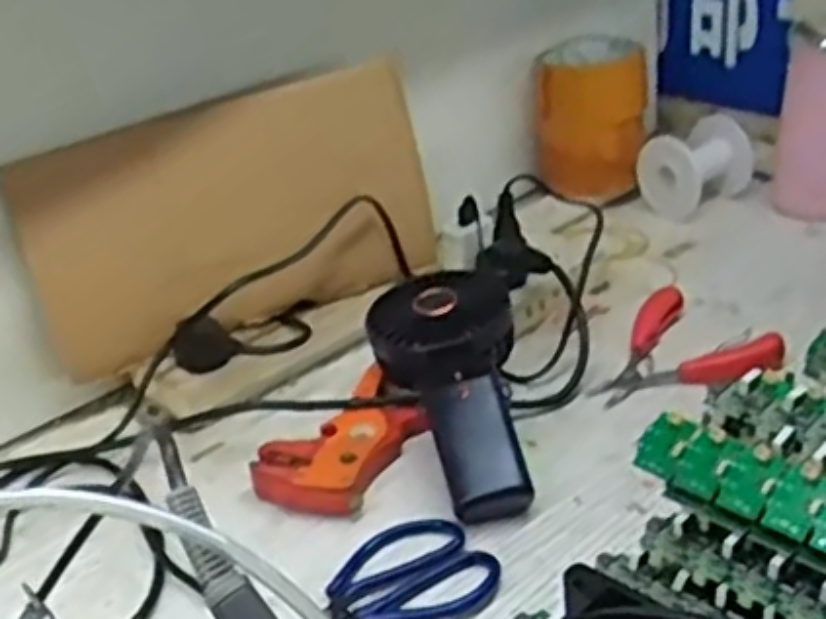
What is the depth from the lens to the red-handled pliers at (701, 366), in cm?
70.1
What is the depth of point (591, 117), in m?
0.878
